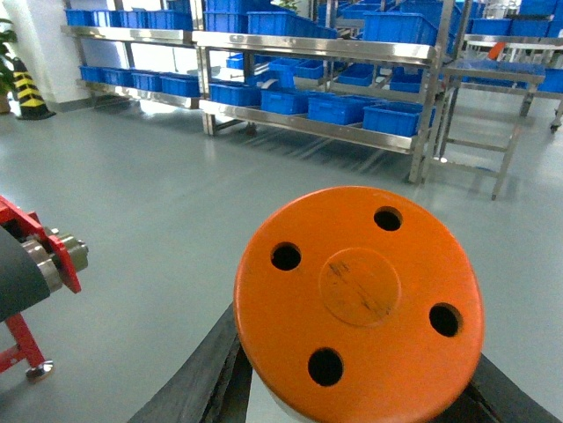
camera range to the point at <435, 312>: 66 millimetres
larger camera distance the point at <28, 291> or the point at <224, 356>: the point at <28, 291>
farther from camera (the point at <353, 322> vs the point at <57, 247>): the point at <57, 247>
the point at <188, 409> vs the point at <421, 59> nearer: the point at <188, 409>
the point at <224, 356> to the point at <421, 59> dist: 2332 millimetres
